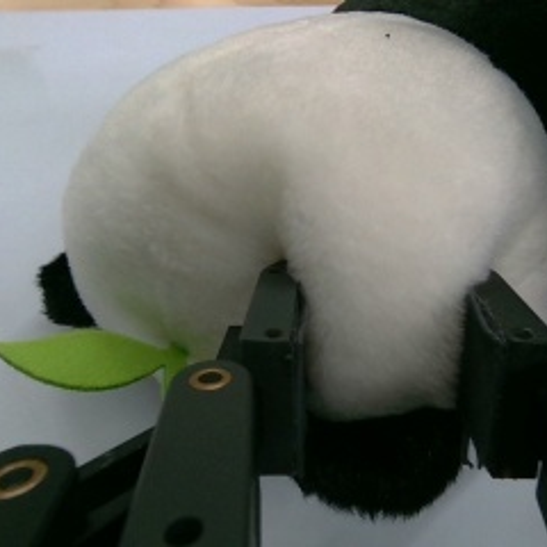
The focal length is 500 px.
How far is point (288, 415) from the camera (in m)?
0.077
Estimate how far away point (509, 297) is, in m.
0.086
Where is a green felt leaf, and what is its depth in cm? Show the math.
Position in the image: (80, 356)
Edges: (90, 329), (90, 390)
Apparent size = 390 - 329 = 61 px
Actual size ≈ 1.5 cm
Distance = focal length × actual size / apparent size = 500 × 1.5 / 61 = 12.3 cm
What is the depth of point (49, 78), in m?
0.242
